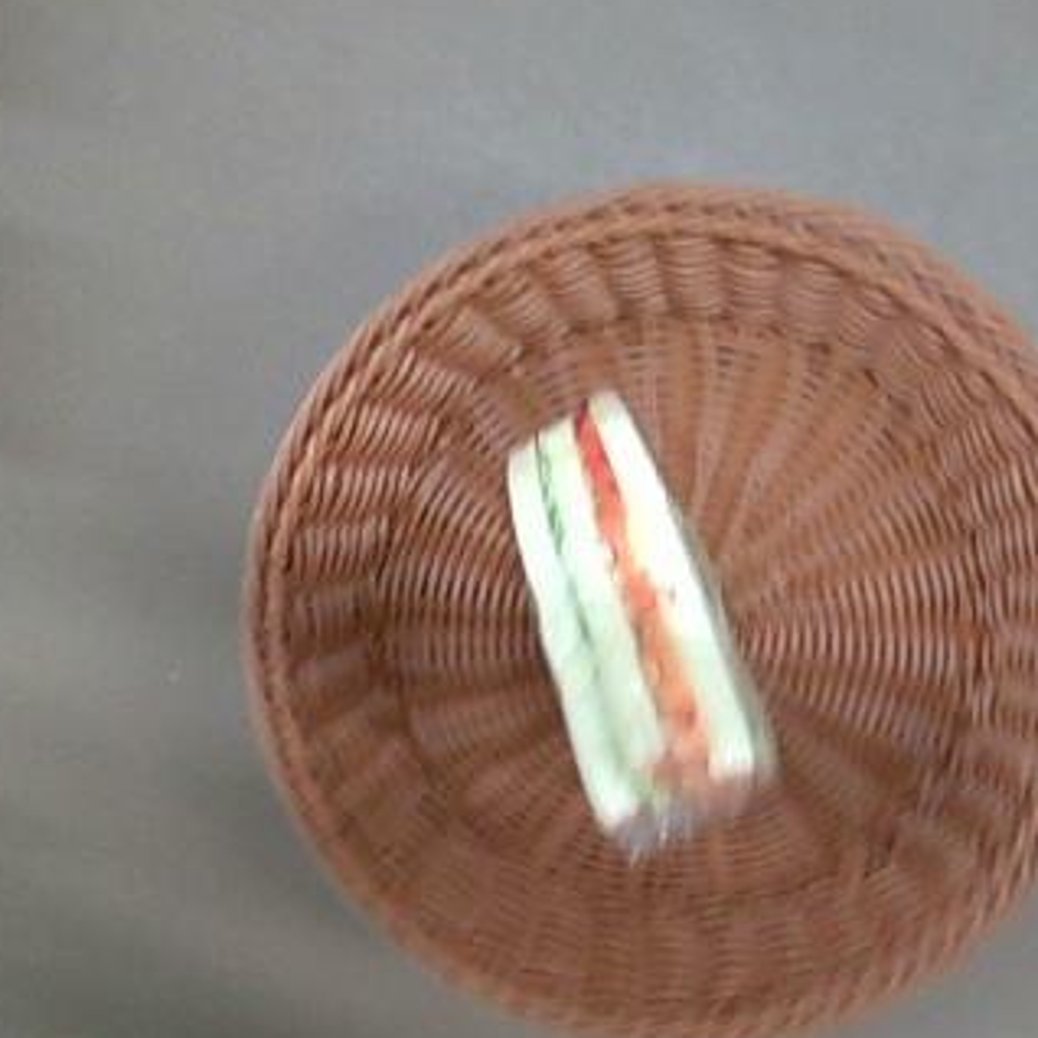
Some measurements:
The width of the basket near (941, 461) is 29 cm.
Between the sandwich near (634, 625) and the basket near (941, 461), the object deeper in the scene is the basket.
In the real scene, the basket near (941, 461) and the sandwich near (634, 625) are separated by 14 cm, point to point.
